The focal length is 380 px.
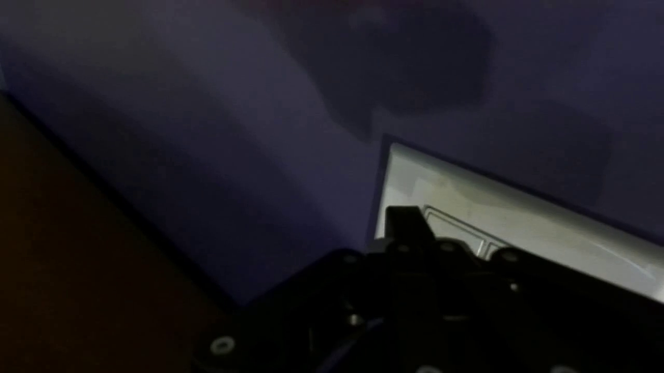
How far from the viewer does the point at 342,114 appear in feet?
0.702

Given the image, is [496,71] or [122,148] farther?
[122,148]

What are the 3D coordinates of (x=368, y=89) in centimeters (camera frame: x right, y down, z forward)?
(1.8, -5.1, 19.7)

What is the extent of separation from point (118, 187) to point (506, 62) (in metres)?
0.533

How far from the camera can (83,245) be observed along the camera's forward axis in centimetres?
43.4

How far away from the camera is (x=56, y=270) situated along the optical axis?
1.306 ft

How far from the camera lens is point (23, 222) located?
1.509ft

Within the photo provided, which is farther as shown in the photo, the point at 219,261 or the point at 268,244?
the point at 219,261

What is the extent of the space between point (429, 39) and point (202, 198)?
0.889ft

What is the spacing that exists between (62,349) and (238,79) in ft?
0.897

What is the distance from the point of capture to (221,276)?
0.396 m

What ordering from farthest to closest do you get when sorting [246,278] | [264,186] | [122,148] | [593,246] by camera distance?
1. [122,148]
2. [246,278]
3. [264,186]
4. [593,246]

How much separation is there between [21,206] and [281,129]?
0.437m

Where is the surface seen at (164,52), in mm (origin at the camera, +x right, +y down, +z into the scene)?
(-145, -117, 326)

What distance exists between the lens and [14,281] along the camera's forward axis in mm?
380

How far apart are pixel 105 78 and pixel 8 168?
0.271 meters

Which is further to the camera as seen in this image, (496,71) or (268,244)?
(268,244)

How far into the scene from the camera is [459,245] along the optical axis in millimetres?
129

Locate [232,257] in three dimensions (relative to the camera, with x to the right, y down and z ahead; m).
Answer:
(-0.098, 0.066, 0.365)

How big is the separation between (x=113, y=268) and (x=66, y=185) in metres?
0.212

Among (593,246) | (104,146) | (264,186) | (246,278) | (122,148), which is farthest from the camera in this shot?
(104,146)

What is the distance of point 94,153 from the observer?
0.554m

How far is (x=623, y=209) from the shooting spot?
0.138 metres
